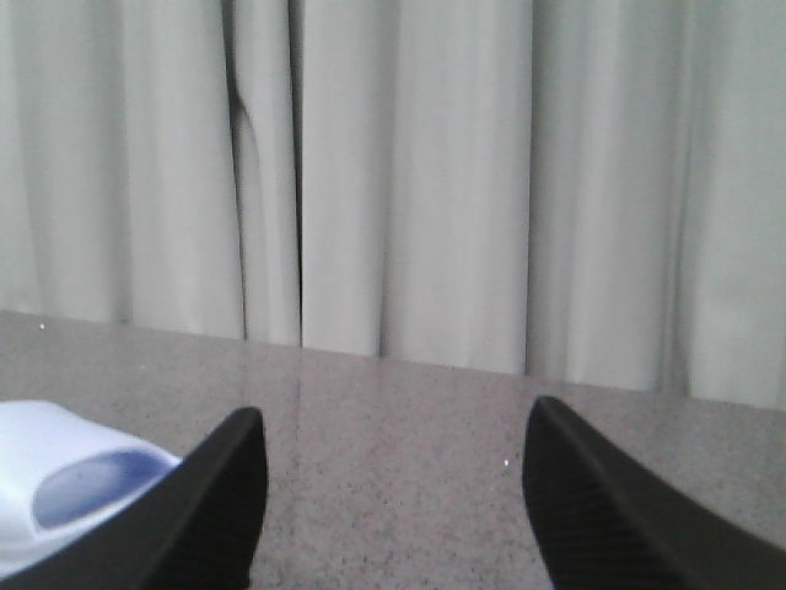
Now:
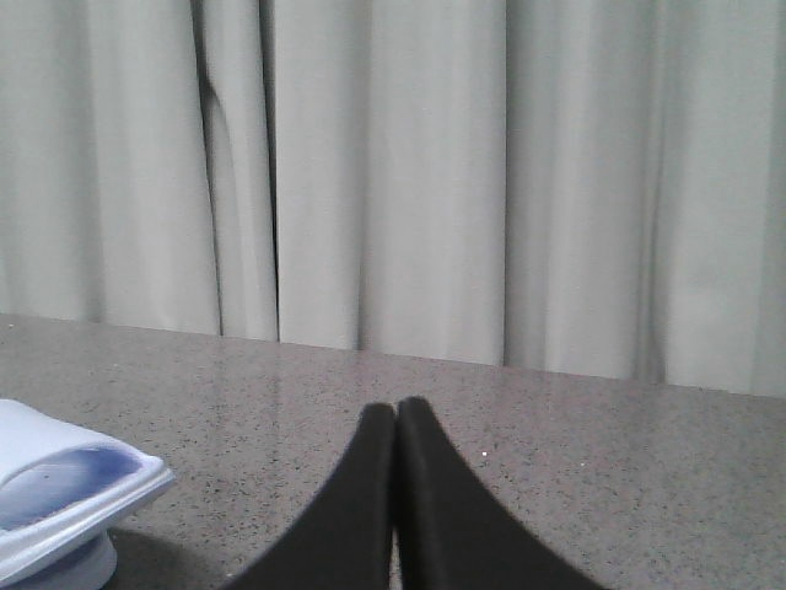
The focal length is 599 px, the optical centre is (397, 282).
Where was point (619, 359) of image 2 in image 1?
[642, 371]
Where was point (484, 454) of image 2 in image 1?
[506, 463]
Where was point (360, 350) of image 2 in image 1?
[381, 357]
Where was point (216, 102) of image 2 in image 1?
[244, 113]
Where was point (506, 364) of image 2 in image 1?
[528, 373]
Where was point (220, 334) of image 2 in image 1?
[244, 339]
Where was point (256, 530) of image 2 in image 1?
[279, 531]
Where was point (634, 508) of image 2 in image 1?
hidden
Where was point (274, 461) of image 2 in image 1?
[298, 465]
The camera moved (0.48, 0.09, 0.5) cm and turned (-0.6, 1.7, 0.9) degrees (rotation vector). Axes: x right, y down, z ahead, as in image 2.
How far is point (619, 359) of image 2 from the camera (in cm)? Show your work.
In image 1: (642, 371)
Lens distortion: small
Without the rotation = (642, 371) rotated by (0.6, -1.7, -0.9) degrees = (622, 360)
Disparity in x = 622 - 619 = 3 px, too small to triangulate
Depth by eye ≈ 63.7 cm
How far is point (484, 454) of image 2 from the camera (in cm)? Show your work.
In image 1: (506, 463)
Lens distortion: small
Without the rotation = (506, 463) rotated by (0.6, -1.7, -0.9) degrees = (490, 454)
Disparity in x = 490 - 484 = 6 px, too small to triangulate
Depth by eye ≈ 46.5 cm
